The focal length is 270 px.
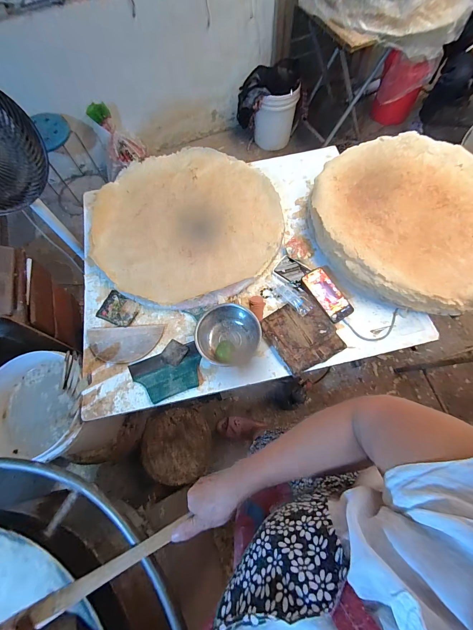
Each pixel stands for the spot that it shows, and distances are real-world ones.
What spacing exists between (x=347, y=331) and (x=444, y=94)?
6.273 feet

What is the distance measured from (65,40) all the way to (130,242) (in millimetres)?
1438

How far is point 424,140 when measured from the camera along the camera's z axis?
0.907 metres

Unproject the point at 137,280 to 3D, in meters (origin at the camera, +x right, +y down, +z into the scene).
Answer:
(-0.290, -0.100, 0.797)

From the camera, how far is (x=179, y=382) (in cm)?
69.1

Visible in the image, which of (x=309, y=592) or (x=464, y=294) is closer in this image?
(x=309, y=592)

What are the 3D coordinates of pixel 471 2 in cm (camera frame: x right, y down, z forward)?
(114.6, -152.4, 133.1)

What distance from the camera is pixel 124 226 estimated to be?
880 mm

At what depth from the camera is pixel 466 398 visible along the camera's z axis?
1.279 meters

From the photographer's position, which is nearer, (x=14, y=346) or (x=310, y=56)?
(x=14, y=346)

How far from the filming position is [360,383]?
1346mm

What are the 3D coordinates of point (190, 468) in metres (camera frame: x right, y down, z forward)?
(-0.171, 0.564, 1.007)

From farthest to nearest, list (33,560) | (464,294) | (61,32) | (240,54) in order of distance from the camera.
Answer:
1. (240,54)
2. (61,32)
3. (464,294)
4. (33,560)

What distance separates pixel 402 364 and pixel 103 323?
136.6 centimetres

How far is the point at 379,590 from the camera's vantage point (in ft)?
0.533

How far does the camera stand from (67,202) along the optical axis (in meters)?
1.894

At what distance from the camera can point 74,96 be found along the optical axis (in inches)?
62.04

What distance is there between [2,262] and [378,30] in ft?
6.475

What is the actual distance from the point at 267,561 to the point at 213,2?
2.266 metres

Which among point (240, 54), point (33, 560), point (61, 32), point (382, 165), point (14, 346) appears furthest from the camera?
point (240, 54)

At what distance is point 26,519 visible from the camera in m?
0.534

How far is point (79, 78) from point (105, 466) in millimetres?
2042

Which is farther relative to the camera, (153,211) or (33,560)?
(153,211)
